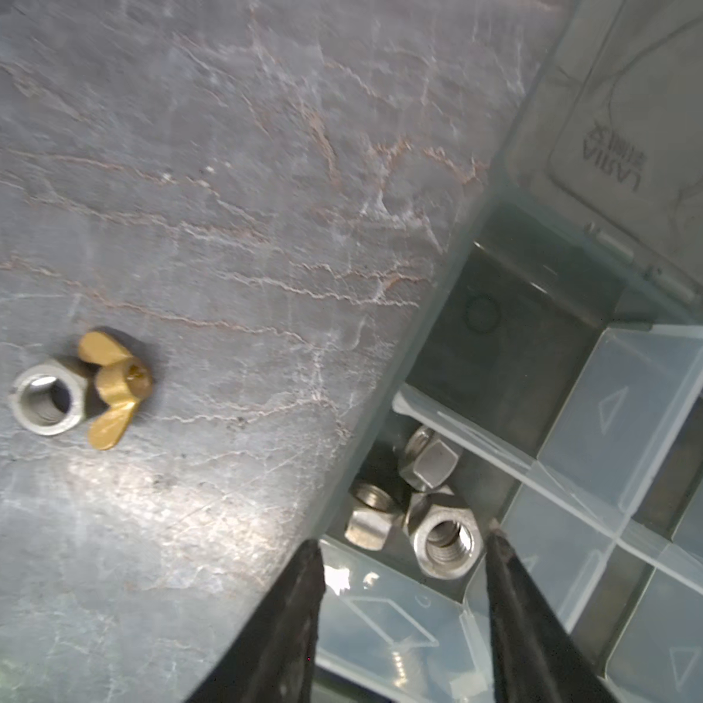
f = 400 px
Toward the silver nut at [48, 396], the hex nut at [442, 528] must move in the image in this vertical direction: up.
the location of the brass wing nut at [122, 382] relative to the silver nut at [48, 396], in camera left/right, up/down, forward/back: 0.033 m right, 0.006 m up and 0.008 m back
from the camera's view, the brass wing nut at [122, 382] is, relative to the hex nut at [442, 528], on the left.
